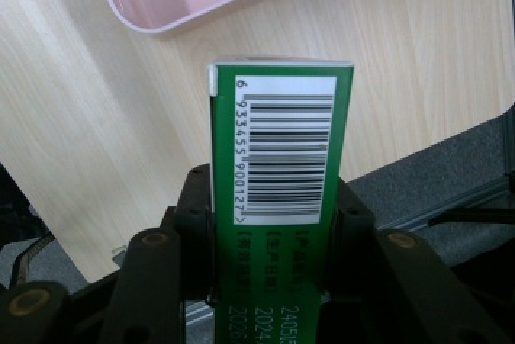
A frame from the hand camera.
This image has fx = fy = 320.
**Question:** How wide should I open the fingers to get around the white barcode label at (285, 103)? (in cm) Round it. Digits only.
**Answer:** 2

